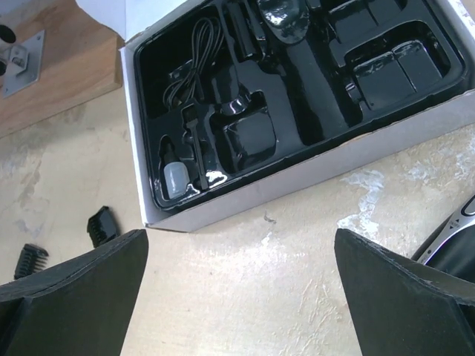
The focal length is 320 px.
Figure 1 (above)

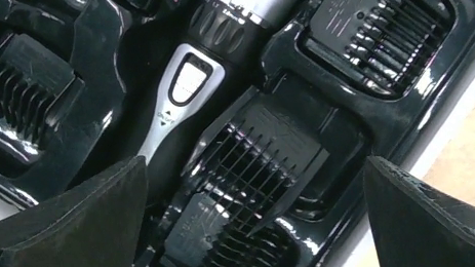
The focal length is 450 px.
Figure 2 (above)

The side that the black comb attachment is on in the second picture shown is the left.
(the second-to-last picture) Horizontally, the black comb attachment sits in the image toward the left.
